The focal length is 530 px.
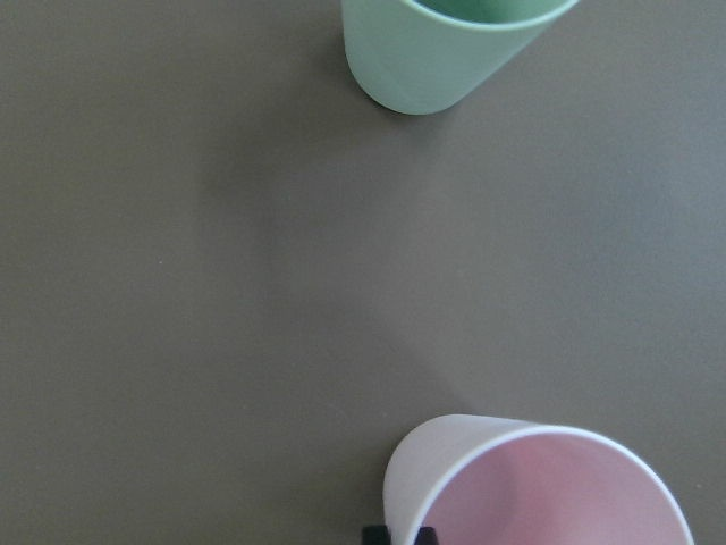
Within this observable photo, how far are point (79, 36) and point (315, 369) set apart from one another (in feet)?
0.522

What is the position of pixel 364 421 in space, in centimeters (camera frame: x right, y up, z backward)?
(0.0, -5.7, -20.5)

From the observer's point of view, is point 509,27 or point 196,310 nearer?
point 509,27

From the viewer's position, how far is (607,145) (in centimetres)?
22.9

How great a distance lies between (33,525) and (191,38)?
7.55 inches

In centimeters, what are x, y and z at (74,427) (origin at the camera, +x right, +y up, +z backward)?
(-10.5, -5.5, -19.2)

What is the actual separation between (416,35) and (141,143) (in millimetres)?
117

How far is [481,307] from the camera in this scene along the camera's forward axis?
0.706 ft

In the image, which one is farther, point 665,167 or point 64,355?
point 665,167

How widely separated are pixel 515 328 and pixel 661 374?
6.7 centimetres

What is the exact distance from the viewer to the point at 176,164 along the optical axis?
0.205 m

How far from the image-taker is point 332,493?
0.659ft

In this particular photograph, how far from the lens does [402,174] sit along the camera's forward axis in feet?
0.709

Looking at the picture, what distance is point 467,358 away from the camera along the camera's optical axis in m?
0.212

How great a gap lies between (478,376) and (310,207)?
95 millimetres

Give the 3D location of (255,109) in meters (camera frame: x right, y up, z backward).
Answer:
(-0.043, 0.066, -0.211)

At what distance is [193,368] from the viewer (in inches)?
7.83

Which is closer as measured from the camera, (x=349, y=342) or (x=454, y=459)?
(x=454, y=459)

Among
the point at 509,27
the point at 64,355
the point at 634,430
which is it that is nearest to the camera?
the point at 509,27

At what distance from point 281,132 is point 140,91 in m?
0.057

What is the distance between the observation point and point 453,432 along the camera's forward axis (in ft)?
0.591

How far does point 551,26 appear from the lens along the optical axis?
23.2 cm

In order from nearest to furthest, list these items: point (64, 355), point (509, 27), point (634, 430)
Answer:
point (509, 27) < point (64, 355) < point (634, 430)
